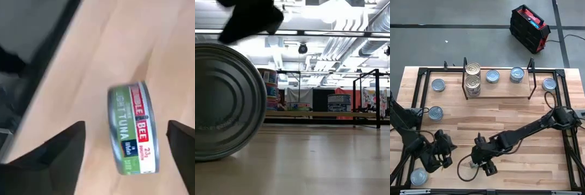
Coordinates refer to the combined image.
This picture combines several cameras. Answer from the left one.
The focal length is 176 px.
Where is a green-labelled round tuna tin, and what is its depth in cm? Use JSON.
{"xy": [133, 128], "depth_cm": 12.9}
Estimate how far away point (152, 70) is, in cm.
22.8
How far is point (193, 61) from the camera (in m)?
0.227
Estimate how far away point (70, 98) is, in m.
0.228
